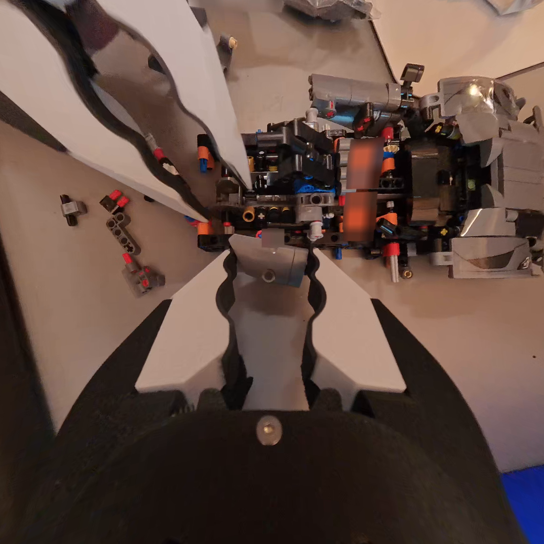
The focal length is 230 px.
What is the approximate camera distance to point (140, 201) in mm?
179

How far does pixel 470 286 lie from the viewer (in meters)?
0.177

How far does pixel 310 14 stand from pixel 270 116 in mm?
79

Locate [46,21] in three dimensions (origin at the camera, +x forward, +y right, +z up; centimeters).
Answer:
(7.5, -7.4, 8.3)

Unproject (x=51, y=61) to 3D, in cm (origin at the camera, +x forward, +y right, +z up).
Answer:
(7.7, -7.5, 7.1)

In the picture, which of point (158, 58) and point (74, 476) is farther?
point (158, 58)

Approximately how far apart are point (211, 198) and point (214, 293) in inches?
4.37

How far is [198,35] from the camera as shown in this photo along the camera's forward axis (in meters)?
0.083

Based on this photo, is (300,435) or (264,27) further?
(264,27)

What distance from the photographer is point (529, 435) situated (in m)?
0.171

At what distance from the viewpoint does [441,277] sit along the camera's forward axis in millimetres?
177

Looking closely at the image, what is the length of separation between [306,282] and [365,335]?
0.330 feet

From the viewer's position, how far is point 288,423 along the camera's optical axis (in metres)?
0.051

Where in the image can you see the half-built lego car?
(368, 188)

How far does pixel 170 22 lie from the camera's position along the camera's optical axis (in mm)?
79

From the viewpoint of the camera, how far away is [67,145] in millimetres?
92

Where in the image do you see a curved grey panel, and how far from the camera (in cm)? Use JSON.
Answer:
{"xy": [266, 263], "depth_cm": 13.1}

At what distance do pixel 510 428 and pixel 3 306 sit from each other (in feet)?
1.247

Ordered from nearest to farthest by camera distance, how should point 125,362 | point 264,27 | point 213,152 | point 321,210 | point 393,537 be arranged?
1. point 393,537
2. point 125,362
3. point 321,210
4. point 213,152
5. point 264,27
